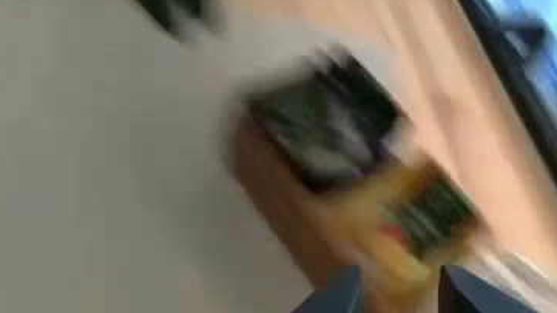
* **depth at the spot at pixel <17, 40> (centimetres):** 37
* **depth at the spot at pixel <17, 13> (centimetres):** 39
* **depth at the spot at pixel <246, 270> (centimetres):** 30
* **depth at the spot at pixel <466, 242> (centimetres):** 27
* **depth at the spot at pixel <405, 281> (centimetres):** 27
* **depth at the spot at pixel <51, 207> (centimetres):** 30
